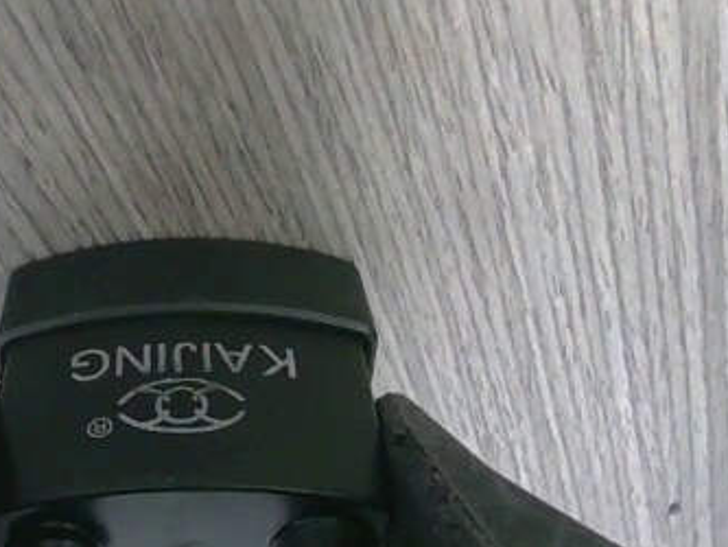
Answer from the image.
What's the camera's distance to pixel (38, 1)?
About 5 in
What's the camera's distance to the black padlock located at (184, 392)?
About 5 in
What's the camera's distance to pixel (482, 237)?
About 6 in
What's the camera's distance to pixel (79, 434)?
About 5 in
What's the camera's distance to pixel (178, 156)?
About 5 in
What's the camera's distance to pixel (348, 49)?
About 5 in
